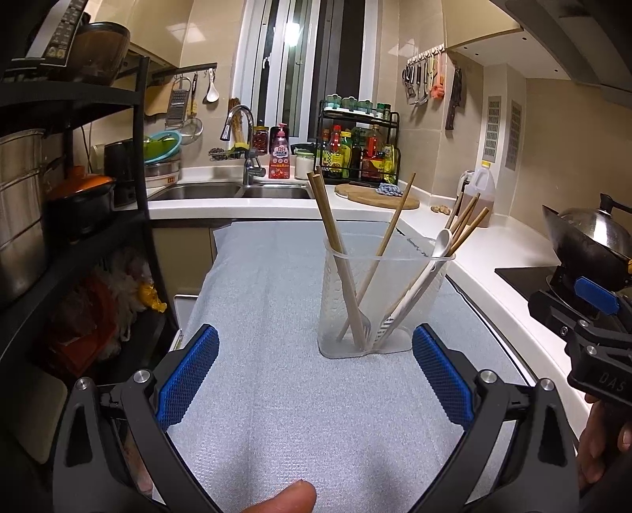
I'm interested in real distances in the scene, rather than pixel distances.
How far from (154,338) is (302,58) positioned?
4.962ft

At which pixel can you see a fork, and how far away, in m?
(365, 326), 0.288 m

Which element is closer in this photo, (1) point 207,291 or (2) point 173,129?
(1) point 207,291

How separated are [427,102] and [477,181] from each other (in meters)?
0.420

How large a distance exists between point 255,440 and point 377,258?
0.738ft

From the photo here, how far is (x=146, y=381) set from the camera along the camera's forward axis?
0.060 m

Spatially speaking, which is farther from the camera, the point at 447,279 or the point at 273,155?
the point at 273,155

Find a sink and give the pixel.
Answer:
[229,191]

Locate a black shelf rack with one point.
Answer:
(98, 244)

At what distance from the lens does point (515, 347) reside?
0.278 meters

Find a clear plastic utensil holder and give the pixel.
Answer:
(385,304)

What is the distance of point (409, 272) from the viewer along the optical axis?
0.256 m

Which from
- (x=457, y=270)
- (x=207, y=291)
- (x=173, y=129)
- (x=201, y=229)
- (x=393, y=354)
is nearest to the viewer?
(x=393, y=354)

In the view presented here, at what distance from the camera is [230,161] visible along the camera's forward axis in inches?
45.26

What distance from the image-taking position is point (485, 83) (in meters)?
0.649

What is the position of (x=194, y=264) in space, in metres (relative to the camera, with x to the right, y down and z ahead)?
(-0.423, 0.028, 0.765)

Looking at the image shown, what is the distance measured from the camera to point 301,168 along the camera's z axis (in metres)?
1.162

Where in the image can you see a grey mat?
(276,395)

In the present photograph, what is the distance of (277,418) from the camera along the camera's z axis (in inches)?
8.45

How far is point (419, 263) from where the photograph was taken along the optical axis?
0.249 metres

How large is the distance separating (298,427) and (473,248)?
23.52 inches

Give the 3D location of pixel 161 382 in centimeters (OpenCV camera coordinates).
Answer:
(-5.4, 4.4, 6.4)

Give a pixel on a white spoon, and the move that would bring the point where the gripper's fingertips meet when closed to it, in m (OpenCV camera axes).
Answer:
(443,244), offset (0.146, -0.049, 0.122)
